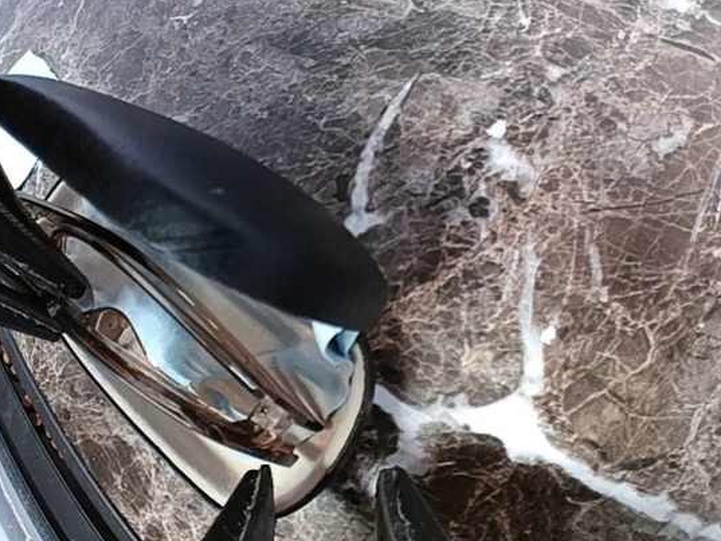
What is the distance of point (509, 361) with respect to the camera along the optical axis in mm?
105

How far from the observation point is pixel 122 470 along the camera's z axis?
141mm

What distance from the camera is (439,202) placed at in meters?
0.119

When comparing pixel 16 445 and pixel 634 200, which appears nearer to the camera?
pixel 634 200

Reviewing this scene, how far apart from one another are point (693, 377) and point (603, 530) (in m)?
0.041

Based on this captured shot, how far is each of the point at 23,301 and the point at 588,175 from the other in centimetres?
14.7

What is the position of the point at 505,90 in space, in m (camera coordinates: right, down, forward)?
(0.041, -0.050, 0.118)

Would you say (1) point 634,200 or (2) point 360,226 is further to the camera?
(2) point 360,226

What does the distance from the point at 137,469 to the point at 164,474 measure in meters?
0.014

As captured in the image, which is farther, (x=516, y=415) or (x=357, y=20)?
(x=357, y=20)

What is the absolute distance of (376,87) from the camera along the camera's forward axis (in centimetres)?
13.3

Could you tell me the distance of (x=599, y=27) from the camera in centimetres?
11.1

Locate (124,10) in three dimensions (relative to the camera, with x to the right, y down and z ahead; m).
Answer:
(-0.130, -0.146, 0.205)

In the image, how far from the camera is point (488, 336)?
0.108 meters

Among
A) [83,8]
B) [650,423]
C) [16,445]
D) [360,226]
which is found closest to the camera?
[650,423]

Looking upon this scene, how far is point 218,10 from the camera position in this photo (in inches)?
6.73

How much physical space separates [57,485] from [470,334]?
17.9cm

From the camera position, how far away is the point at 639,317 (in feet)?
0.313

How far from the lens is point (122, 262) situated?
0.101 m

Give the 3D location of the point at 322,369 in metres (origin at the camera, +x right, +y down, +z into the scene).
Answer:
(-0.008, 0.022, 0.100)

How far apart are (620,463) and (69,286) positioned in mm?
141

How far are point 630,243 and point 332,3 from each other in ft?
0.416

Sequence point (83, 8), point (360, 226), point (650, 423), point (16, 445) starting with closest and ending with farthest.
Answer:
point (650, 423) → point (360, 226) → point (16, 445) → point (83, 8)
